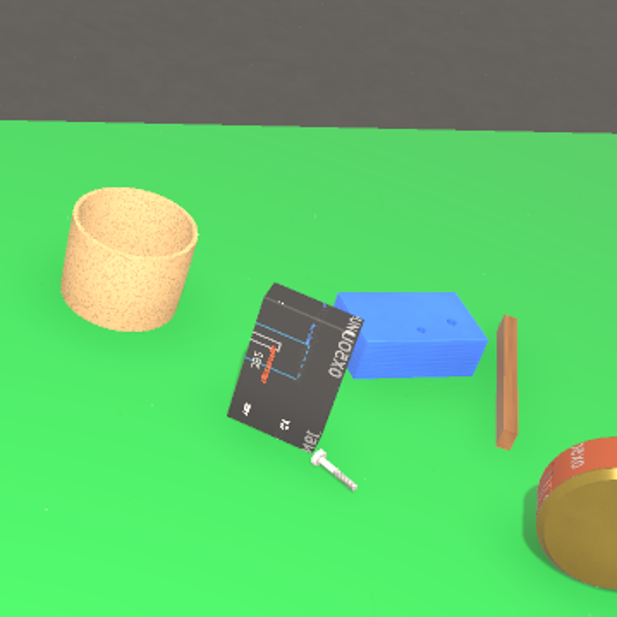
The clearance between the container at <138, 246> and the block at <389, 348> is 3.9 inches.
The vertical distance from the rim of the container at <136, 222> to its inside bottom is 2.0 inches.
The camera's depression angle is 34°.
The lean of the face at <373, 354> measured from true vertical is 0°.
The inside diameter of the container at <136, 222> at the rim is 2.9 inches.
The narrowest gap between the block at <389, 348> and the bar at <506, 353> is 0.6 inches.
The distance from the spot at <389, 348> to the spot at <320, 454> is 4.1 inches.
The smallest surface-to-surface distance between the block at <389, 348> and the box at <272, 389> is 2.6 inches.
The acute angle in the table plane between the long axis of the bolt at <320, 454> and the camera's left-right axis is 42°.
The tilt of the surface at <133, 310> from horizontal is 88°.
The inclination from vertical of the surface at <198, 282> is 90°.
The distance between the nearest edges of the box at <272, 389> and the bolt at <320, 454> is 0.2 inches.
